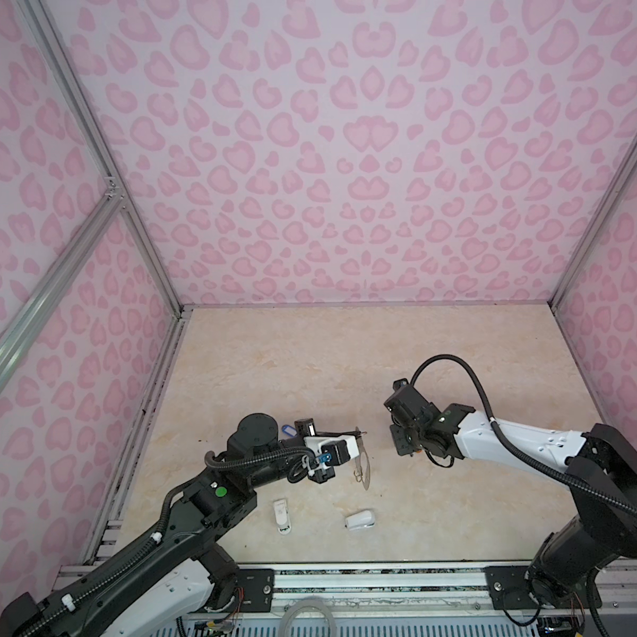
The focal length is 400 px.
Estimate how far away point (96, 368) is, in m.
0.901
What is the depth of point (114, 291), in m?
0.965
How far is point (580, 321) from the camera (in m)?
1.151
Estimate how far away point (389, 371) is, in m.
1.080
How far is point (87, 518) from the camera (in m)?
0.874
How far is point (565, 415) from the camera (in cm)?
97.9
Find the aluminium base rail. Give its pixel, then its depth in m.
(360, 590), 0.763 m
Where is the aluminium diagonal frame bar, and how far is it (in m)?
(6, 341), 0.637 m
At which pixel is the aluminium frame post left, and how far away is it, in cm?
(62, 61), 74.0 cm
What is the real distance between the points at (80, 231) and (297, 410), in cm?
61.6
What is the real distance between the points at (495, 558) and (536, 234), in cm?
80.5
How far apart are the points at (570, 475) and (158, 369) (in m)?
1.045
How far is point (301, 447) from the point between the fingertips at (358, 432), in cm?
11.7
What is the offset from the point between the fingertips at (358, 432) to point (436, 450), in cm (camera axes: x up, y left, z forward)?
-1.8, -12.5, -5.0
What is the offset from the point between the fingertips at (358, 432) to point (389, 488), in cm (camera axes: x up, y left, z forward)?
-16.5, -7.5, 18.2
